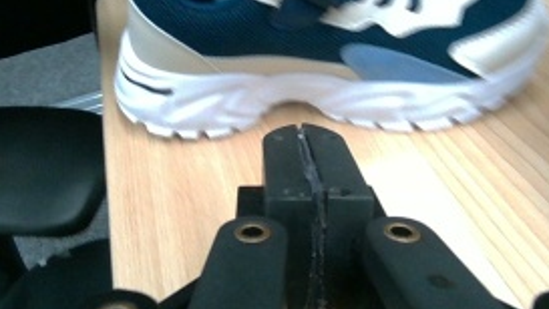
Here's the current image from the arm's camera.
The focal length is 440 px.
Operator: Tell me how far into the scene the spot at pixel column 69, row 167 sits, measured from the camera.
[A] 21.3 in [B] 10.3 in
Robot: B
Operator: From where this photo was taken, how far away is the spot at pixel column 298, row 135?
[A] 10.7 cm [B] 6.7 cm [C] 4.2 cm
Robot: A
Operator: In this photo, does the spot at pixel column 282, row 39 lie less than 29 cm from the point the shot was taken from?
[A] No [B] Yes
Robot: B
